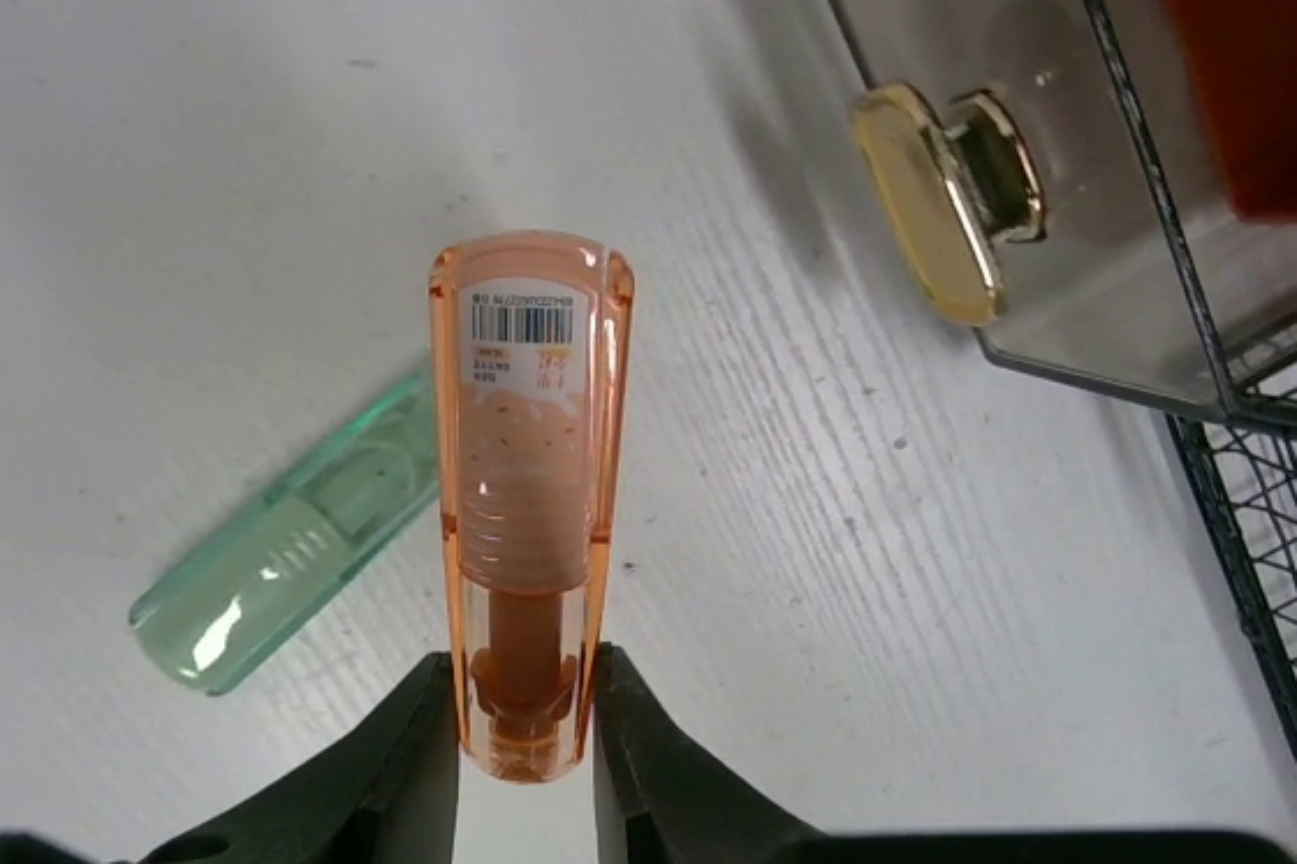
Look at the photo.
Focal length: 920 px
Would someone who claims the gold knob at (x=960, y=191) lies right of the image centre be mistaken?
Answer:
no
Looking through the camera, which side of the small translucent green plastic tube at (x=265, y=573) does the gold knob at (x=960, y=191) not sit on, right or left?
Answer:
left
